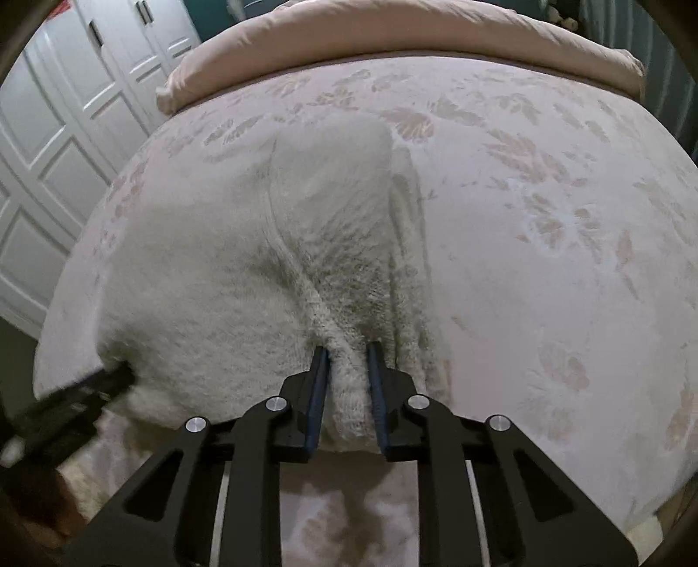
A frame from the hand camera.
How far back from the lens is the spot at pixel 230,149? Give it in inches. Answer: I'd estimate 13.1 in.
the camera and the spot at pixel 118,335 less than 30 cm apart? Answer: Yes
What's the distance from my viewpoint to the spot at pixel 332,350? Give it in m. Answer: About 0.115 m from the camera.
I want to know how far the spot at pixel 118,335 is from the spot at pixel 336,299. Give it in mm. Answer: My estimate is 156 mm.
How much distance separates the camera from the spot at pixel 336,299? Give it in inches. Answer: Close to 4.9 in.
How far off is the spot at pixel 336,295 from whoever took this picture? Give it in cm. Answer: Depth: 12.6 cm.
